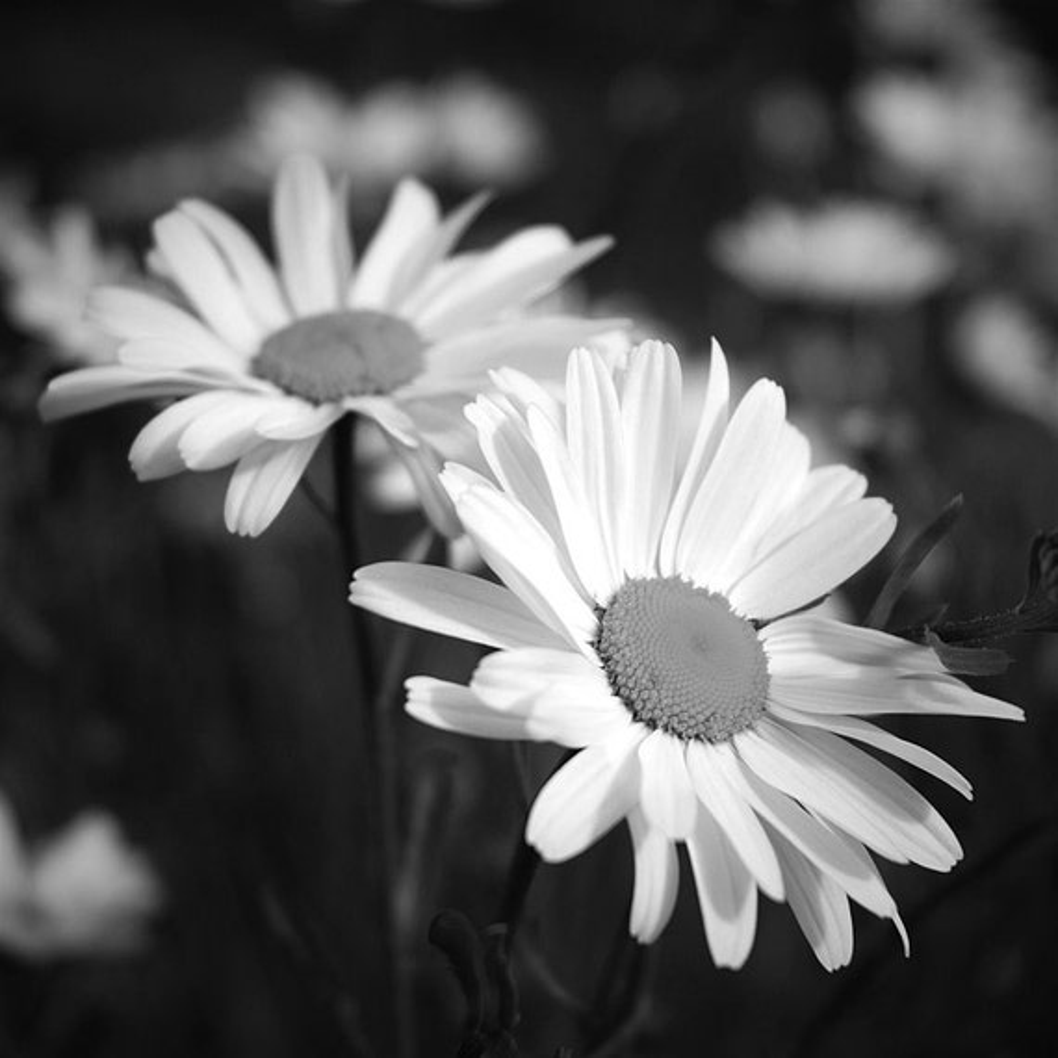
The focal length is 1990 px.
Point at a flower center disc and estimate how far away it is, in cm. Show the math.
Position in the image: (340, 355)
Endpoints: (251, 362), (424, 346)
Size in pixels = √((424 - 251)² + (362 - 346)²) = 174 px
True size ≈ 1.6 cm
Depth = focal length · true size / size in pixels = 1990 · 1.6 / 174 = 18.3 cm
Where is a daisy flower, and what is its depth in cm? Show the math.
Position in the image: (685, 648)
Endpoints: (502, 375), (903, 932)
Size in pixels = √((903 - 502)² + (932 - 375)²) = 686 px
True size ≈ 5.5 cm
Depth = focal length · true size / size in pixels = 1990 · 5.5 / 686 = 16.0 cm
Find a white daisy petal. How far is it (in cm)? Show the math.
Position in the image: (888, 696)
Endpoints: (769, 689), (1023, 713)
Size in pixels = √((1023 - 769)² + (713 - 689)²) = 255 px
True size ≈ 2.0 cm
Depth = focal length · true size / size in pixels = 1990 · 2.0 / 255 = 15.6 cm
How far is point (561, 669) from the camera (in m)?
0.152
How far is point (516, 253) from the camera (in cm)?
19.7
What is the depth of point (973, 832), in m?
0.239
